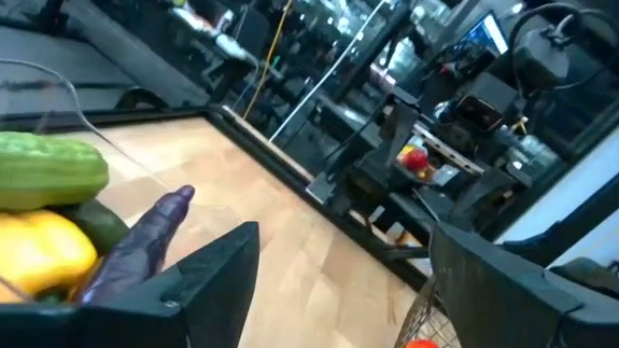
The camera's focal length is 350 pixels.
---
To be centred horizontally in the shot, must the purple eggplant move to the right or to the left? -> Right.
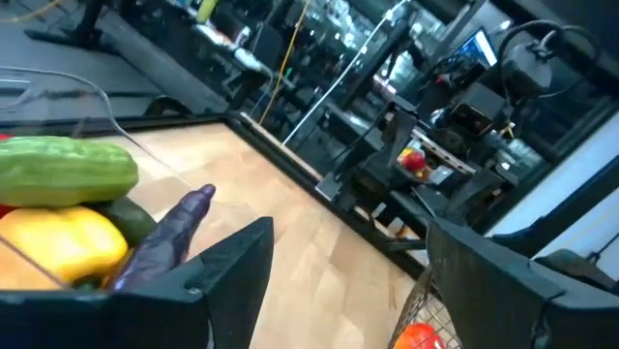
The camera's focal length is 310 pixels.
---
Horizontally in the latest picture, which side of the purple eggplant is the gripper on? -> Right.
